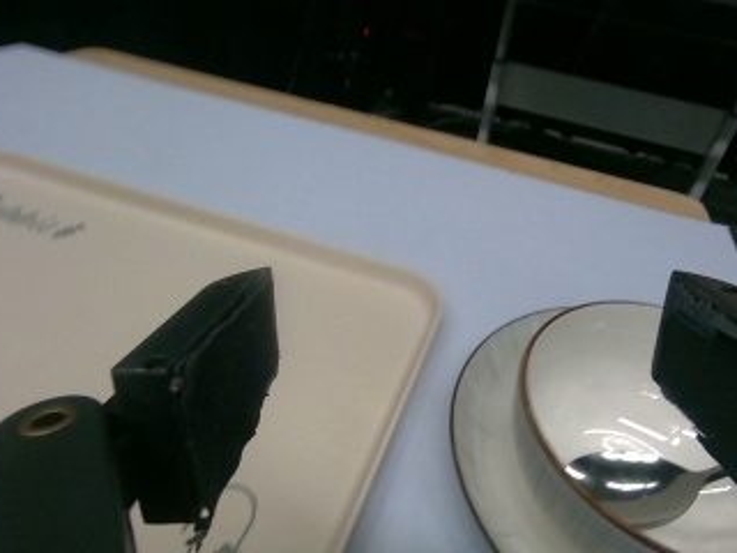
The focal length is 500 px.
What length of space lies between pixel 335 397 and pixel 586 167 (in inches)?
77.31

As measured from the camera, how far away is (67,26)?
1.305m

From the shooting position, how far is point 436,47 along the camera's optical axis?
6.697 ft

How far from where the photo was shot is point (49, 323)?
0.934ft

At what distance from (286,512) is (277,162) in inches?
12.51

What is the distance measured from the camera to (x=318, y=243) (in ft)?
1.119

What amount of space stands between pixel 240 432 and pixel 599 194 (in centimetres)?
50.1

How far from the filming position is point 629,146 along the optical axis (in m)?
2.075

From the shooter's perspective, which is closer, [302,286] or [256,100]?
[302,286]

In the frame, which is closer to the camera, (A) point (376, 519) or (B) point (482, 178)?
(A) point (376, 519)

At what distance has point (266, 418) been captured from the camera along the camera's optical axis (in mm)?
244

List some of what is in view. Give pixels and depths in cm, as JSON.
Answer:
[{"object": "bowl", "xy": [597, 381], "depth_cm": 20.7}]

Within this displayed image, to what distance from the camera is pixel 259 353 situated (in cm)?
8.7

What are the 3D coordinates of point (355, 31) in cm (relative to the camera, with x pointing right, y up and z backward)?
(-4.7, 98.0, -200.4)

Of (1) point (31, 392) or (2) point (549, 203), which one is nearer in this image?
(1) point (31, 392)

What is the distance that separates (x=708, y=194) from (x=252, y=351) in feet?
7.466

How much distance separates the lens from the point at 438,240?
1.232 ft

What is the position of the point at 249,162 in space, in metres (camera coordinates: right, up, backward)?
(-0.102, 0.100, -0.449)
